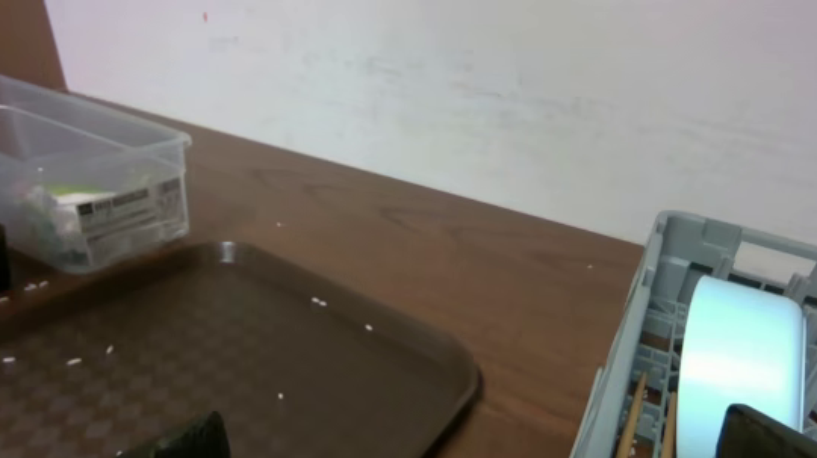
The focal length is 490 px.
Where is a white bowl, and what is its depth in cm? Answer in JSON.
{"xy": [743, 346], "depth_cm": 22.6}
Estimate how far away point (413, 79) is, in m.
0.622
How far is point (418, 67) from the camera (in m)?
0.612
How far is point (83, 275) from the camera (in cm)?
39.9
